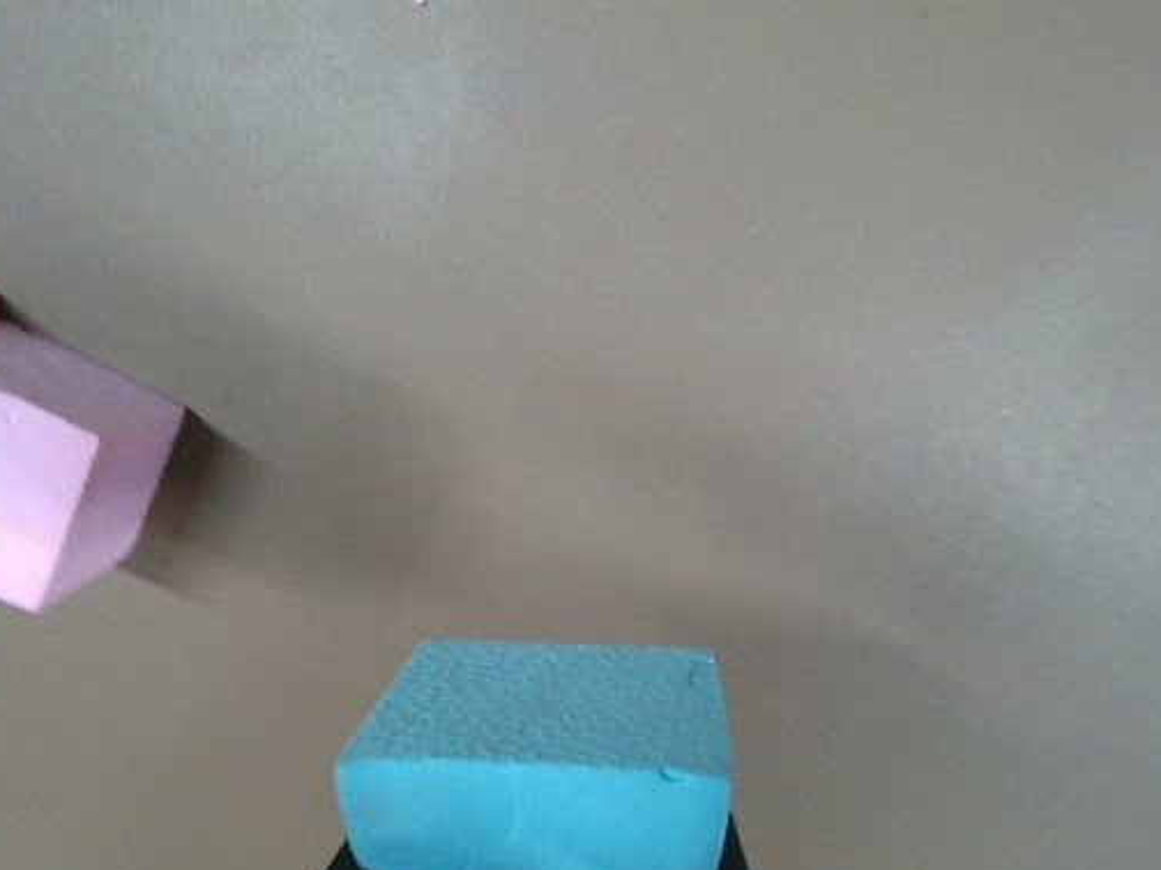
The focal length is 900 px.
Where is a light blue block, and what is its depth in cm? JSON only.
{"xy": [537, 788], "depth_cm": 12.5}
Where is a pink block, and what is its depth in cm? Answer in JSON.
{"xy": [14, 454], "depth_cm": 25.1}
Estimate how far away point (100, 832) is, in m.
0.35
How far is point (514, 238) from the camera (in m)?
0.29
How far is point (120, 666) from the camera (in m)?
0.33
